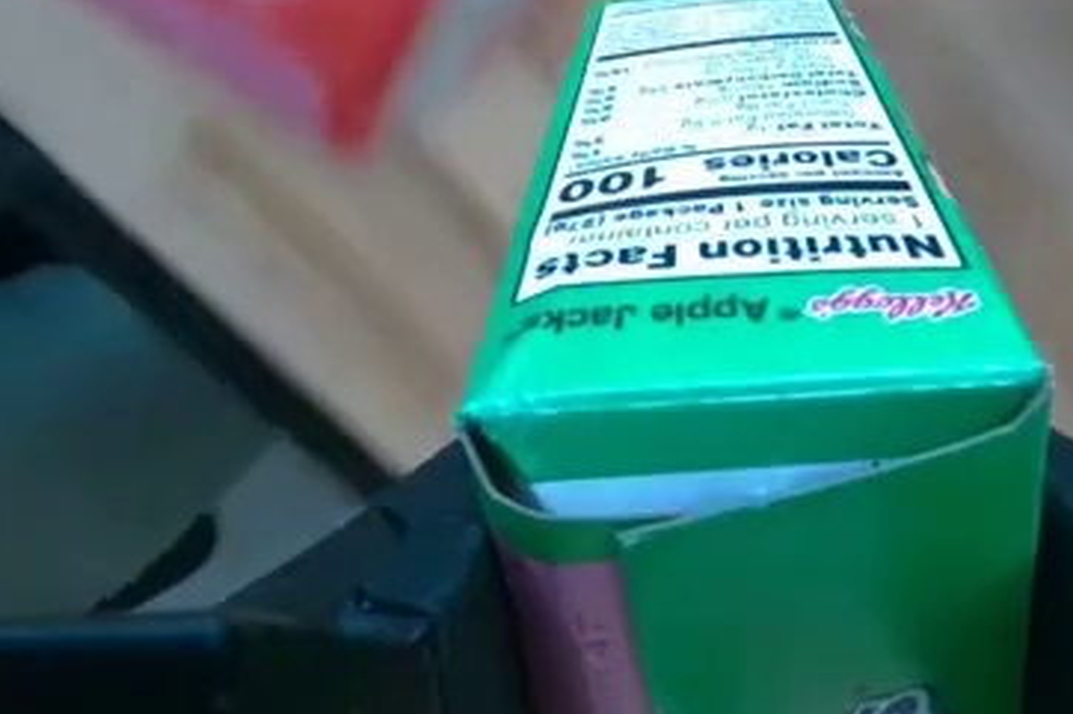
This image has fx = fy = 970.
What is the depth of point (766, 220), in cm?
8.4
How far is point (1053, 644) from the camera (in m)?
0.08
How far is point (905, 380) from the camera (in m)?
0.07
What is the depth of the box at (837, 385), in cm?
6.7
